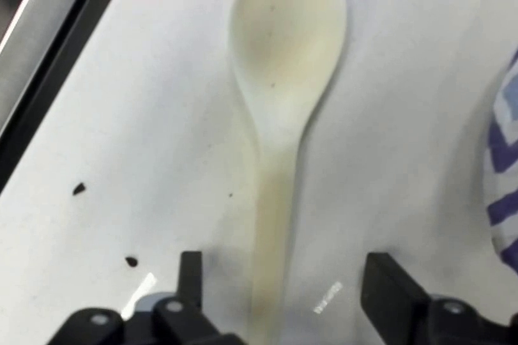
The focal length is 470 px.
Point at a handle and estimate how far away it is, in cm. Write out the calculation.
Location: (277, 161)
Edge pixels: (254, 251), (287, 254)
Size in the image = √((287 − 254)² + (254 − 251)²) = 33 px
Real size ≈ 1.2 cm
Depth = focal length × real size ÷ size in the image = 470 × 1.2 ÷ 33 = 17.1 cm
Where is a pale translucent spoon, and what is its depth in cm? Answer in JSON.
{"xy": [285, 32], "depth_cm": 15.2}
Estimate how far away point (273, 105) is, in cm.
15.8
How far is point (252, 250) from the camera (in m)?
0.173
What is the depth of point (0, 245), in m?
0.171
